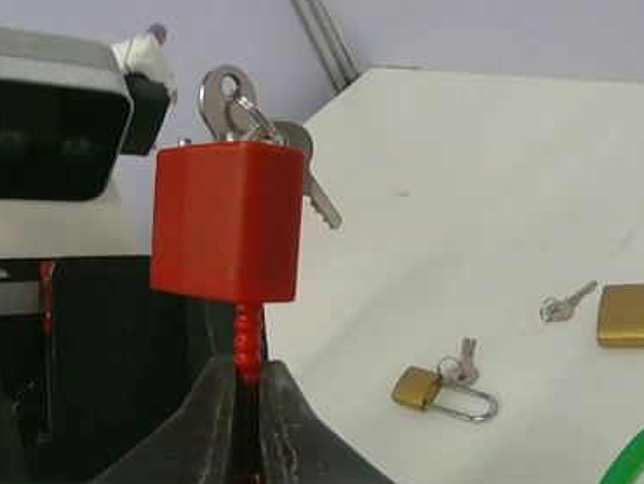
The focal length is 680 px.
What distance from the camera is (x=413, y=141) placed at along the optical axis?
2.563ft

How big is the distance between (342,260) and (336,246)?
1.08 inches

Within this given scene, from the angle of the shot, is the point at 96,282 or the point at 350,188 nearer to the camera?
the point at 96,282

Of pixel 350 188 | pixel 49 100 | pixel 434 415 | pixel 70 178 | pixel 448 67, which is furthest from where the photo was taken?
pixel 448 67

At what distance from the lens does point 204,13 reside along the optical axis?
2.967ft

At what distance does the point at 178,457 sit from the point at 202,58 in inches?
34.93

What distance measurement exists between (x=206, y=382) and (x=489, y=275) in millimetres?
470

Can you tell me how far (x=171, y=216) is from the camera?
13.4 cm

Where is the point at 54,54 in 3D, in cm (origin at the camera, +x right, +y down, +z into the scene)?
(-7.0, -4.9, 17.5)

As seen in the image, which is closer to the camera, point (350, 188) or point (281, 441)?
point (281, 441)

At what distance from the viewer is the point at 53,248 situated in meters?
0.194

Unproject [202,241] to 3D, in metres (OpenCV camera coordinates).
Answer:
(-0.023, 0.000, 0.128)

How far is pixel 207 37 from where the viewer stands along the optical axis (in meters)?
0.915

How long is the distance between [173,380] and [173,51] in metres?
0.769

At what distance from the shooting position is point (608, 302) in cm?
47.3

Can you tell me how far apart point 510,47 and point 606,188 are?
0.820ft

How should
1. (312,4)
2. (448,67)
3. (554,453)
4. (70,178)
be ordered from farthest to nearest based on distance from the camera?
(312,4)
(448,67)
(554,453)
(70,178)

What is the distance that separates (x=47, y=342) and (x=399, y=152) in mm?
632

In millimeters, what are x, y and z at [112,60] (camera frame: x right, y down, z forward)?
(-58, -50, 186)

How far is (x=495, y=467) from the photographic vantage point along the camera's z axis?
0.427 meters

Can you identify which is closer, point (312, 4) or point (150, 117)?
point (150, 117)

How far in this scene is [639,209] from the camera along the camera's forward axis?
548 mm

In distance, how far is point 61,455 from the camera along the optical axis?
0.175 metres
